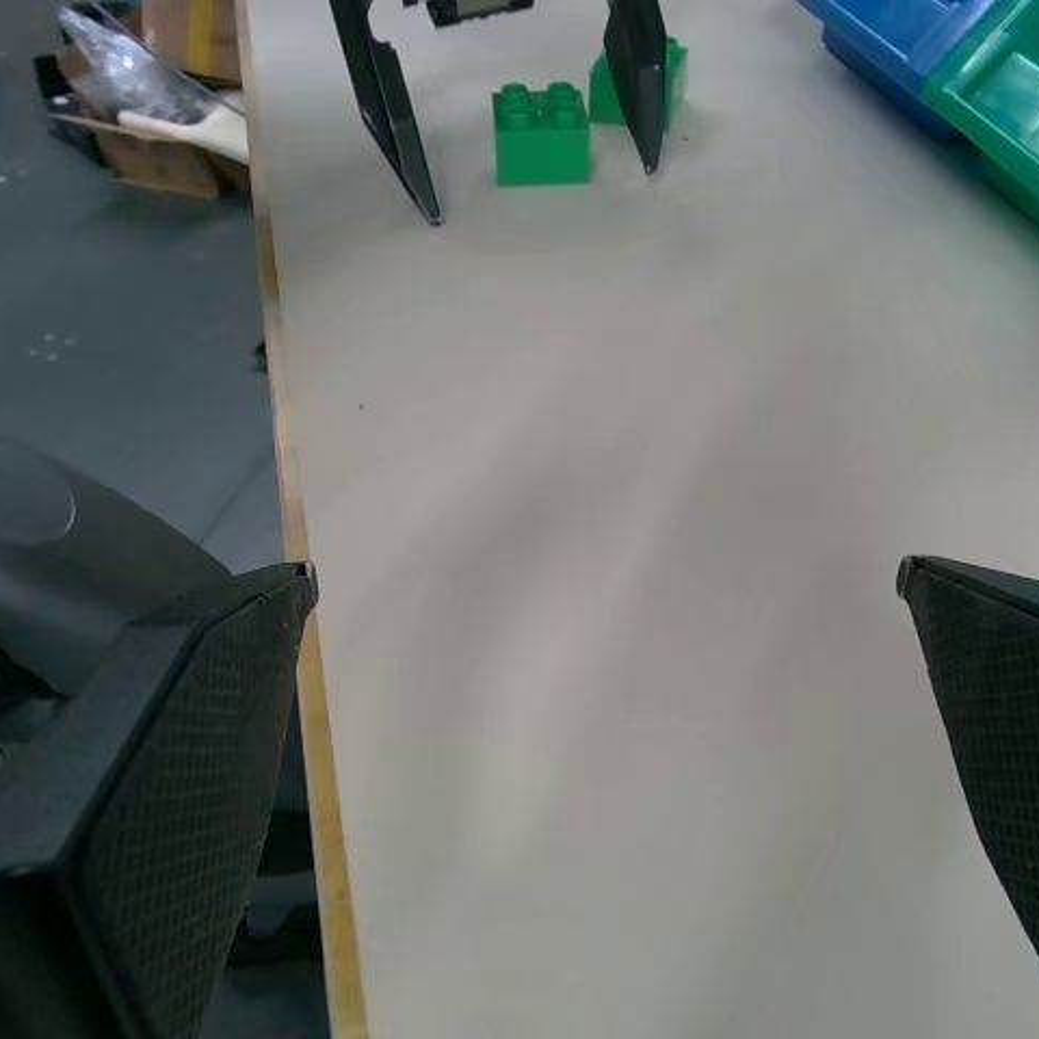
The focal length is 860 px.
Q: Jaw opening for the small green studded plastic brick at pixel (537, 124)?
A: It measures about 3.0 centimetres.
